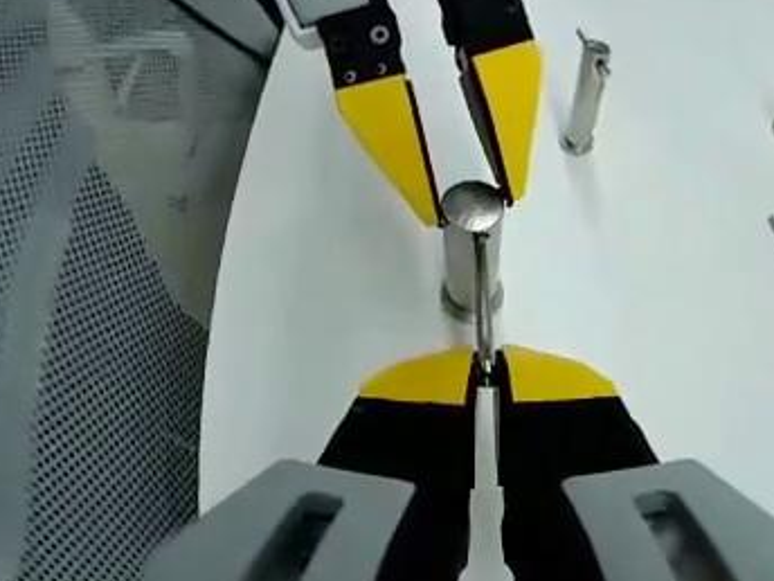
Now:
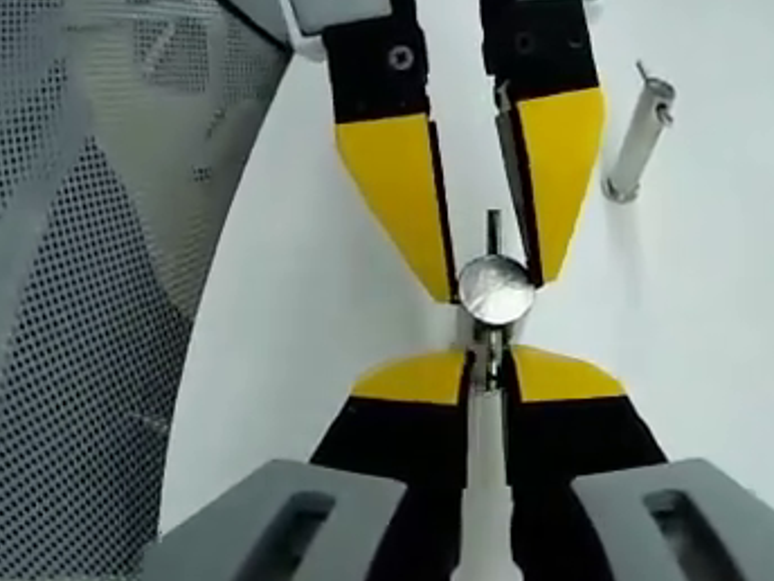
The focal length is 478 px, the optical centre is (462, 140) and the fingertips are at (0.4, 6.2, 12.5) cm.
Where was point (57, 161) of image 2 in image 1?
[67, 187]
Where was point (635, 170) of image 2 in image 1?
[587, 123]
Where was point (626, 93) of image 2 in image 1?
[567, 55]
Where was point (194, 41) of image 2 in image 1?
[166, 71]
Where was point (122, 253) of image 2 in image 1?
[136, 272]
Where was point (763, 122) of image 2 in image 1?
[704, 74]
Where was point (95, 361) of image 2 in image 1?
[123, 377]
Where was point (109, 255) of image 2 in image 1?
[123, 275]
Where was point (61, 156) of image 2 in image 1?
[70, 182]
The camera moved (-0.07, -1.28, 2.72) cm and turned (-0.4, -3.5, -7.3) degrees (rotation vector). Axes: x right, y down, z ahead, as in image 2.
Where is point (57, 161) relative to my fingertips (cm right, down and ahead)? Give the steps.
In image 1: (67, 187)
Lens distortion: too large to triangulate
Depth by eye ≈ 14.7 cm
Right of the camera ≈ -17.1 cm
Down from the camera ≈ 0.9 cm
From the fingertips = (right, down, depth) - fingertips = (-17.1, 0.9, 14.7) - (0.4, 6.2, 12.5) = (-17.5, -5.3, 2.2) cm
If I closed now, would that point be between the fingertips? no
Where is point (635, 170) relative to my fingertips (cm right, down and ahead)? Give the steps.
In image 1: (587, 123)
Lens distortion: small
Without the rotation = (587, 123) rotated by (0.4, 3.5, 7.3) degrees = (620, 138)
Shift in y = 138 - 170 = -32 px
Pixels from centre = 138 - 140 = -2 px
Depth = (focal length × move down - pixels from centre × move ahead) / shift = (478 × (-1.28) - (-2) × 2.72) / (-32) = (-611.84 - (-5.44)) / (-32) = -606.4 / (-32) = 18.9 cm
Right of the camera ≈ 7.2 cm
Down from the camera ≈ 1.2 cm
From the fingertips = (right, down, depth) - fingertips = (7.2, 1.2, 18.9) - (0.4, 6.2, 12.5) = (6.8, -5.0, 6.4) cm
If I closed now, would that point be between the fingertips? no
